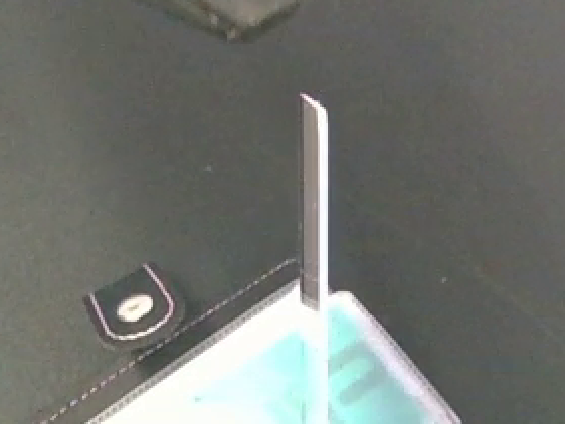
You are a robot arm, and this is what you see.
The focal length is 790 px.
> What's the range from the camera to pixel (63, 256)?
23.1 centimeters
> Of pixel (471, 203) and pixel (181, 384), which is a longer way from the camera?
pixel (471, 203)
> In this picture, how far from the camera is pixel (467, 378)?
23.5 centimeters
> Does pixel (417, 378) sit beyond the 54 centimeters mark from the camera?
no
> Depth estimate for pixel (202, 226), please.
24.5 centimeters
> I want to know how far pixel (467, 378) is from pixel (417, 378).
2.2 centimeters
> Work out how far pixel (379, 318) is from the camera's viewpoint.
23.9 centimeters
